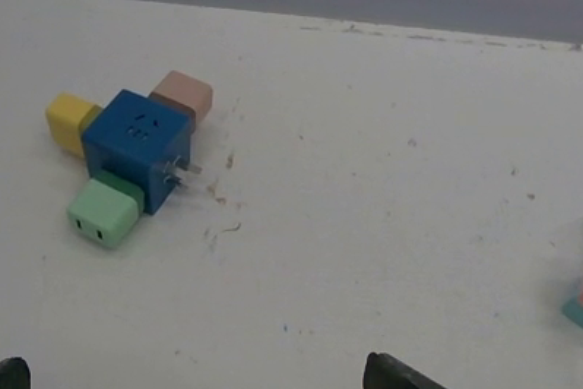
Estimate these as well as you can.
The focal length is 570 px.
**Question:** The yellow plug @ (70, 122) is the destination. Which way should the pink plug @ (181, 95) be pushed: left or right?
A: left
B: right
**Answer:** A

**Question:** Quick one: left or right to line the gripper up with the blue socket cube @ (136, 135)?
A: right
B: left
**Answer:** B

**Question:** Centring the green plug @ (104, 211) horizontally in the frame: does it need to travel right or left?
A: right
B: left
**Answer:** A

